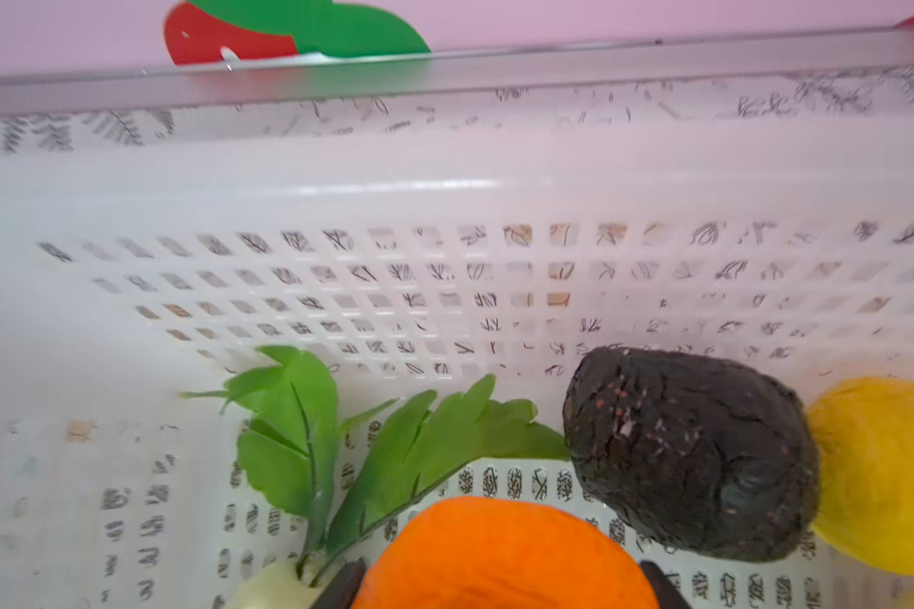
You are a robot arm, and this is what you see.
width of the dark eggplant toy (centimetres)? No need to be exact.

7 cm

